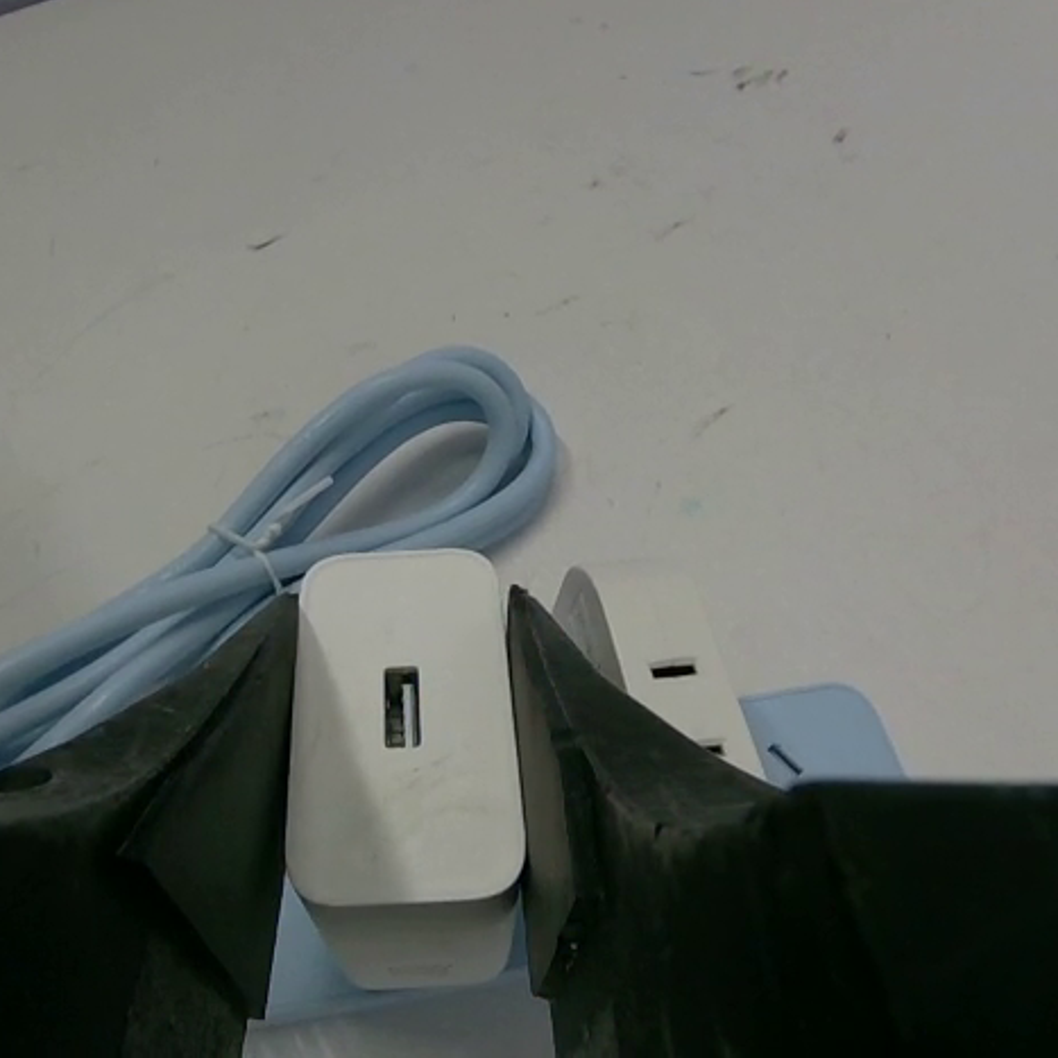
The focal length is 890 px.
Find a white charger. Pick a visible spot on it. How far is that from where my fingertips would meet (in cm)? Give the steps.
Where the fingertips would meet: at (405, 620), depth ≈ 14.9 cm
White charger: at (406, 818), depth ≈ 11.7 cm
Ahead = object depth − fingertip depth = 11.7 − 14.9 = -3.2 cm
Right of the fingertips ≈ 0.1 cm
Down from the fingertips ≈ 2.2 cm
Total distance = √(ahead² + right² + down²) = √((-3.2)² + 0.1² + 2.2²) = 3.9 cm
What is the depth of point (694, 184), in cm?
30.7
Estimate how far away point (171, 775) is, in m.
0.079
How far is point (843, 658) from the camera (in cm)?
21.1
